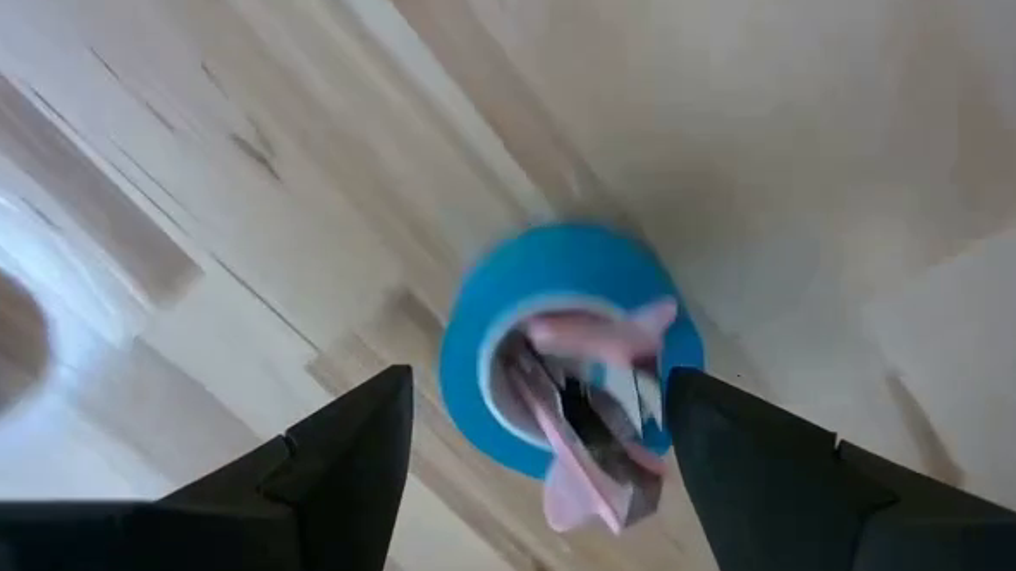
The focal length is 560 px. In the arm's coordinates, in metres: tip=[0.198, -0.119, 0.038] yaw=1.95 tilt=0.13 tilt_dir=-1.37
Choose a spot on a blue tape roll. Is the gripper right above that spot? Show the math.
Blue tape roll: at (568, 260)
Where the gripper would land: (549, 359)
Gap right in the picture ≈ 0.003 m
Gap up in the picture ≈ 0.020 m
Picture right, in the arm's axes = (cos(yaw), sin(yaw)) = (cos(1.95), sin(1.95)) = (-0.370, 0.929)
Picture up, in the arm's axes = (-sin(yaw), cos(yaw)) = (-0.929, -0.370)
Move = gap right × picture right + gap up × picture up = 0.003 × (-0.370, 0.929) + 0.020 × (-0.929, -0.370) = (-0.020, -0.005) m
Target = tip + move = (0.198, -0.119) + (-0.020, -0.005) = (0.178, -0.124) m
Distance to move = √((-0.020)² + (-0.005)²) = 0.021 m
Lined up (within 0.02 m)? 0.021 ≥ 0.02, so no
